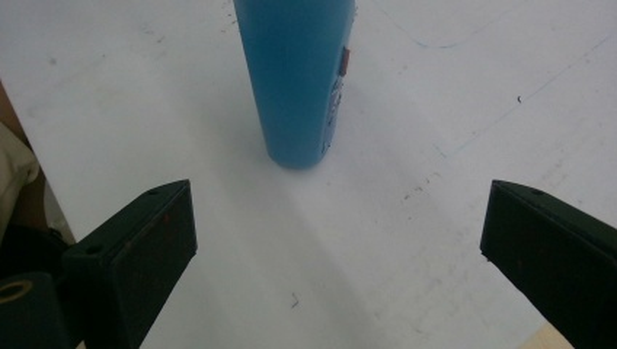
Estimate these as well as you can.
### Depth reading at the spot at pixel [555, 290]? [centimetres] Roughly is fine. Write numbers in words.
seven centimetres

### How far apart, point to point, are the spot at pixel [489, 306] and the spot at pixel [184, 167]? [centimetres] Roughly is fine. Write numbers in words.
twenty-three centimetres

### depth from camera for the spot at pixel [93, 208]
[centimetres] Roughly is fine. Write numbers in words.
twenty-two centimetres

### More than 51 centimetres between the camera and the spot at pixel [184, 167]? (yes/no)
no

